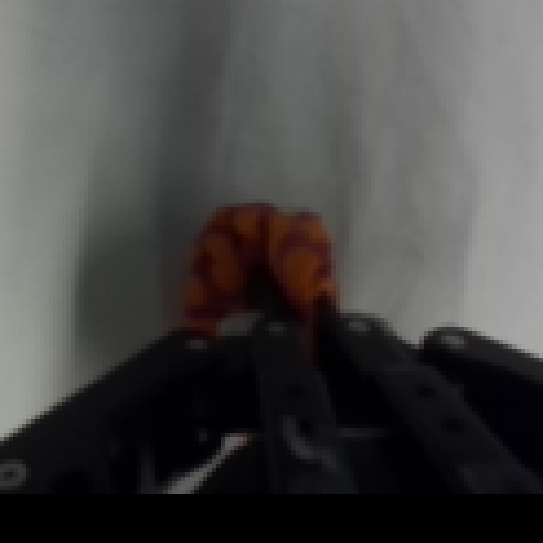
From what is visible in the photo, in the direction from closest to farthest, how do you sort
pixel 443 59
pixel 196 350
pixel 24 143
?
pixel 196 350 → pixel 24 143 → pixel 443 59

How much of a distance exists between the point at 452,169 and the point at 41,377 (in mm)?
161

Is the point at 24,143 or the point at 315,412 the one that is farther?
the point at 24,143

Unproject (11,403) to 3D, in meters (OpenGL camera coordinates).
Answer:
(-0.088, -0.045, -0.174)

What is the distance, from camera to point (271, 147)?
183mm

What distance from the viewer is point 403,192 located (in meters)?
0.196

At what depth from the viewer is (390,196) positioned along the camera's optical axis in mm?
195

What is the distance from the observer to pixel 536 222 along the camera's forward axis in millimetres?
210

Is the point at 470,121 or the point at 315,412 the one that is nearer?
the point at 315,412

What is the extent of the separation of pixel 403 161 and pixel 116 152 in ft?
0.330

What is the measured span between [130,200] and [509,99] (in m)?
0.140

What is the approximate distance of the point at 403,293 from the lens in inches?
7.93

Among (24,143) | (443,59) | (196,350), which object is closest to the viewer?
(196,350)

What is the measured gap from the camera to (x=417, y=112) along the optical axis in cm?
19.4

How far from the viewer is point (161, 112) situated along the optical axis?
0.172m

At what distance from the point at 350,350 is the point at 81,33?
0.131 m

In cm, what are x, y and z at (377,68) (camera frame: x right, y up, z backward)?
(3.7, 7.1, -18.8)

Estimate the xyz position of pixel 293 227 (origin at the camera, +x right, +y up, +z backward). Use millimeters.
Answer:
(6, 13, -151)

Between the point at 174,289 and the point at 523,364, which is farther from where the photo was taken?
the point at 174,289

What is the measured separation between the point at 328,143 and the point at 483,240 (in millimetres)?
68

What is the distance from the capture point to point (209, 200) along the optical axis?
180 millimetres

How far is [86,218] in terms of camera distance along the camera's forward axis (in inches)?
6.74

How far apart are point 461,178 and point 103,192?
12.7 cm
